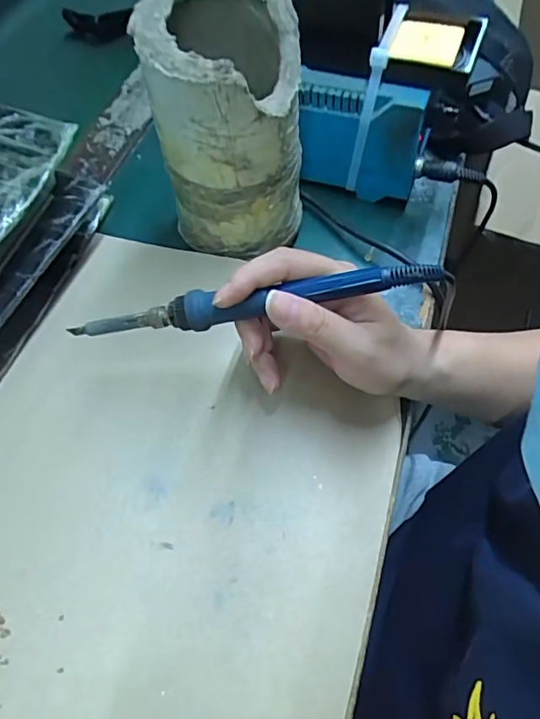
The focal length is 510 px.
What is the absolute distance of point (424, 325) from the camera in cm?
39.5

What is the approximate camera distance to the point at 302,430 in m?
0.329

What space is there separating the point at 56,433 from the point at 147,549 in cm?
10.2

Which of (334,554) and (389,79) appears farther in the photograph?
(389,79)

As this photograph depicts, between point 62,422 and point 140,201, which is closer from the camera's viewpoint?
point 62,422

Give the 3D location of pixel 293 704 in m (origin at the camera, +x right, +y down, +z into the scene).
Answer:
(0.012, 0.180, 0.253)

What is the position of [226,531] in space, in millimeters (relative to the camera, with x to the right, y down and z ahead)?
(-26, 104, 300)

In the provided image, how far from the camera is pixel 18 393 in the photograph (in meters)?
0.354

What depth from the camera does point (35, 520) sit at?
1.015ft

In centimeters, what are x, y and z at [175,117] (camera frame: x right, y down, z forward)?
(-5.5, -14.2, 31.9)

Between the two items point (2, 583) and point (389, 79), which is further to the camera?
point (389, 79)

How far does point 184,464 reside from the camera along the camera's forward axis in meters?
0.325

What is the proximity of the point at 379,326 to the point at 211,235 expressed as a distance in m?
0.167

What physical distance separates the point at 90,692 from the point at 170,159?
0.323 meters

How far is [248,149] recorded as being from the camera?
333 mm

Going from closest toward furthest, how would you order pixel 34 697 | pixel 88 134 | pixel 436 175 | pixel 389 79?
pixel 34 697
pixel 389 79
pixel 436 175
pixel 88 134

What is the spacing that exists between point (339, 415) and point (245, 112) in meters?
0.194

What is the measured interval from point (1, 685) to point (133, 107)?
485 millimetres

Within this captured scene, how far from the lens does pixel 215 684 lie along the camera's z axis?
0.260 m

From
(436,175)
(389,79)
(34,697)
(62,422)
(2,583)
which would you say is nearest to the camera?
(34,697)

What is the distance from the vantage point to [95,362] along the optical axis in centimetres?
36.3

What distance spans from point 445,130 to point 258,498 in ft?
1.250

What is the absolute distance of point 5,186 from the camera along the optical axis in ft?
1.115
